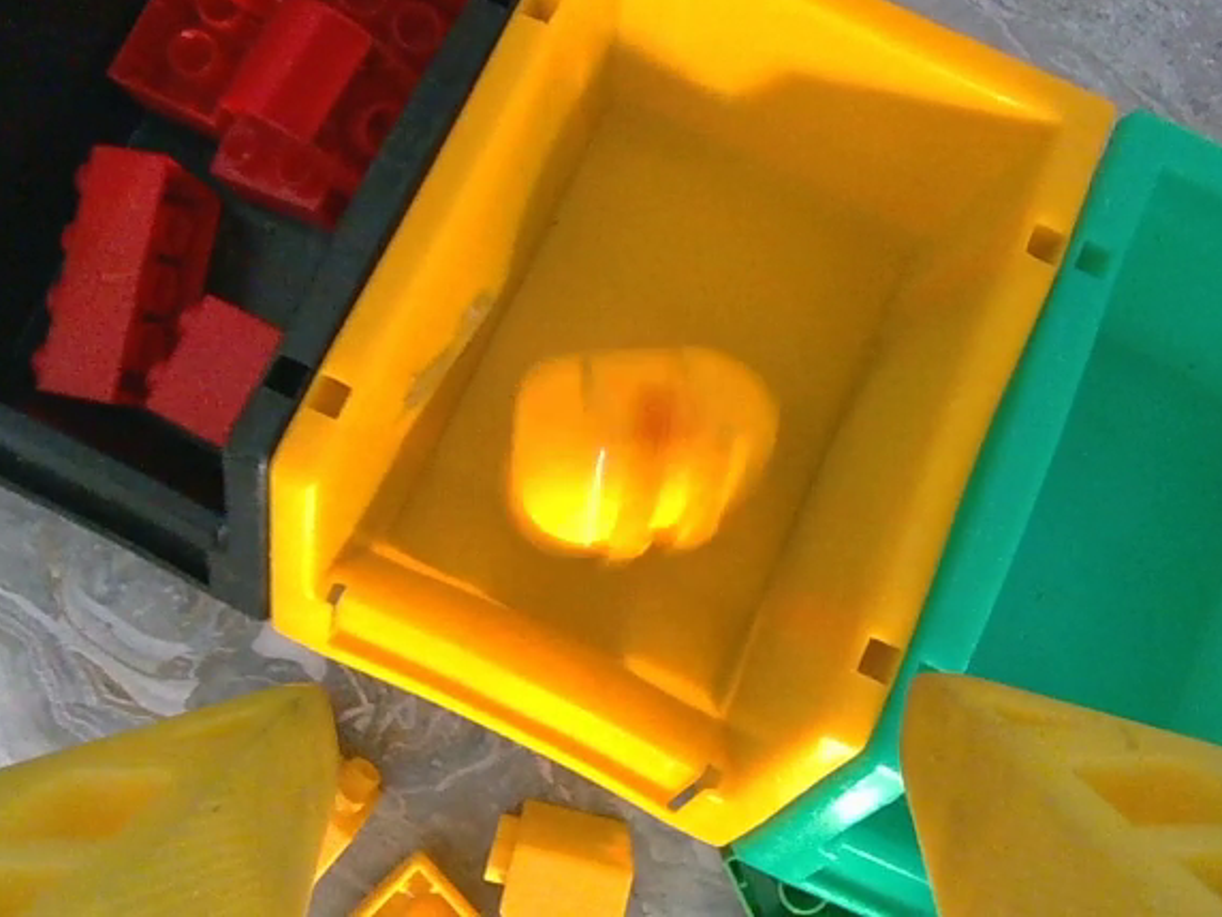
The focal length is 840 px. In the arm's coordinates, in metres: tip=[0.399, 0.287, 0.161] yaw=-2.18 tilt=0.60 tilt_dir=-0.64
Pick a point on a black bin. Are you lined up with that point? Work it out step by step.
Black bin: pixel (75, 464)
Where the gripper would land if lowered vertically: (609, 615)
Error right in the picture ≈ -0.122 m
Error up in the picture ≈ 0.039 m
Picture right, in the arm's axes = (cos(yaw), sin(yaw)) = (cos(-2.18), sin(-2.18)) = (-0.572, -0.820)
Picture up, in the arm's axes = (-sin(yaw), cos(yaw)) = (0.820, -0.572)
Move = error right × picture right + error up × picture up = -0.122 × (-0.572, -0.820) + 0.039 × (0.820, -0.572) = (0.102, 0.078) m
New position = tip + move = (0.399, 0.287) + (0.102, 0.078) = (0.501, 0.365) m
Length of the move = √(0.102² + 0.078²) = 0.128 m
Lined up (within 0.02 m)? 0.128 ≥ 0.02, so no
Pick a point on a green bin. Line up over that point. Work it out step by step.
Green bin: pixel (1165, 428)
Where the gripper would land if lowered vertically: (609, 615)
Error right in the picture ≈ 0.159 m
Error up in the picture ≈ 0.048 m
Picture right, in the arm's axes = (cos(yaw), sin(yaw)) = (cos(-2.18), sin(-2.18)) = (-0.572, -0.820)
Picture up, in the arm's axes = (-sin(yaw), cos(yaw)) = (0.820, -0.572)
Move = error right × picture right + error up × picture up = 0.159 × (-0.572, -0.820) + 0.048 × (0.820, -0.572) = (-0.052, -0.158) m
New position = tip + move = (0.399, 0.287) + (-0.052, -0.158) = (0.347, 0.129) m
Length of the move = √((-0.052)² + (-0.158)²) = 0.166 m
Lined up already (within 0.02 m)? 0.166 ≥ 0.02, so no
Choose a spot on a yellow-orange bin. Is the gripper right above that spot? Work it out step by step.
Yellow-orange bin: pixel (823, 276)
Where the gripper would land if lowered vertically: (609, 615)
Error right in the picture ≈ 0.062 m
Error up in the picture ≈ 0.092 m
Picture right, in the arm's axes = (cos(yaw), sin(yaw)) = (cos(-2.18), sin(-2.18)) = (-0.572, -0.820)
Picture up, in the arm's axes = (-sin(yaw), cos(yaw)) = (0.820, -0.572)
Move = error right × picture right + error up × picture up = 0.062 × (-0.572, -0.820) + 0.092 × (0.820, -0.572) = (0.040, -0.103) m
New position = tip + move = (0.399, 0.287) + (0.040, -0.103) = (0.439, 0.184) m
Length of the move = √(0.040² + (-0.103)²) = 0.110 m
Lined up (within 0.02 m)? 0.110 ≥ 0.02, so no
